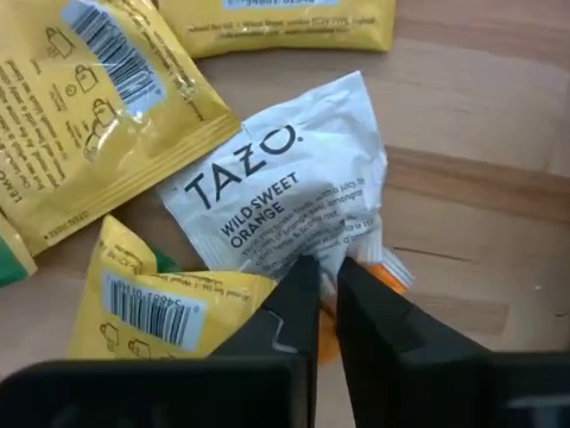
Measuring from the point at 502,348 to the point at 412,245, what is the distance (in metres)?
0.050

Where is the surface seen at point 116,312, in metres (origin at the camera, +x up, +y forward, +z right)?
(-0.028, 0.110, -0.047)

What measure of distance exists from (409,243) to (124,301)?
8.6 centimetres

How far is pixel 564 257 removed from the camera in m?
0.125

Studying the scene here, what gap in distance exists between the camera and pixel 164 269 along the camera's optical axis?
0.115 m

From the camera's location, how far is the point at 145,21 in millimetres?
99

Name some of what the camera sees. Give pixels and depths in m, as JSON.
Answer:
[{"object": "white-and-orange sachet", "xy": [273, 189], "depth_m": 0.101}]

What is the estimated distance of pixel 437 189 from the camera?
0.391 ft

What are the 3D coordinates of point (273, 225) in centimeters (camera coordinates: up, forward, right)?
(-0.3, 10.4, -0.3)

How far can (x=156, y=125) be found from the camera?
0.350ft

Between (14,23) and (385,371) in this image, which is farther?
(14,23)

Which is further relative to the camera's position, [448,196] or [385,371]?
[448,196]

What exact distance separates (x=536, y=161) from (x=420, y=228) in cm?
4.3

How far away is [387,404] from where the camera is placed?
6.4 centimetres

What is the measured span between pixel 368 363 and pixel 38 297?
0.101 m

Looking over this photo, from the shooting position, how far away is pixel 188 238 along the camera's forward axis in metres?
0.118

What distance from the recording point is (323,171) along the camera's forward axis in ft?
0.326

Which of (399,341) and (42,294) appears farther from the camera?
(42,294)
